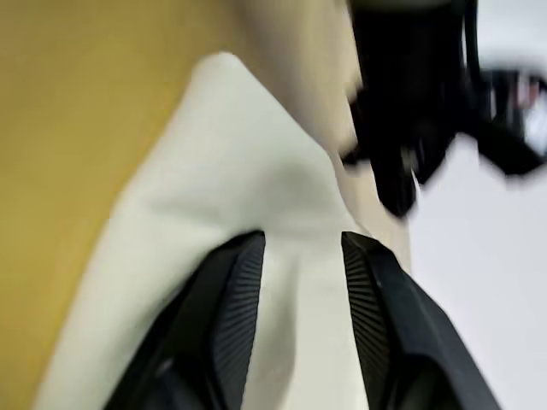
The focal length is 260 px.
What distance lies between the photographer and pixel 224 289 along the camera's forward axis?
0.061 m

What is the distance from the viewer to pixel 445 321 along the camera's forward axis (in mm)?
58

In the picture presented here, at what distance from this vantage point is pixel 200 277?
6.3 centimetres

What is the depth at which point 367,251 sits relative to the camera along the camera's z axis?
0.072 m

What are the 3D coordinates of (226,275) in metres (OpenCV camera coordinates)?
(-0.012, 0.014, 0.063)

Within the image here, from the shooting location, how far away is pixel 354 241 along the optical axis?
0.081m

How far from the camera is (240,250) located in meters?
0.070

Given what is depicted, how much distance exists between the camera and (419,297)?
0.197 feet

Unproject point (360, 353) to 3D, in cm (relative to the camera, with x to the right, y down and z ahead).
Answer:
(2.3, 3.7, 7.1)

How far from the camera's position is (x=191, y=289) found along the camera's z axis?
6.0 centimetres

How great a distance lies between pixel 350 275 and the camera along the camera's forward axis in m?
0.081

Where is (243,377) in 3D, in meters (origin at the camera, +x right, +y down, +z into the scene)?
(-0.009, 0.041, 0.067)
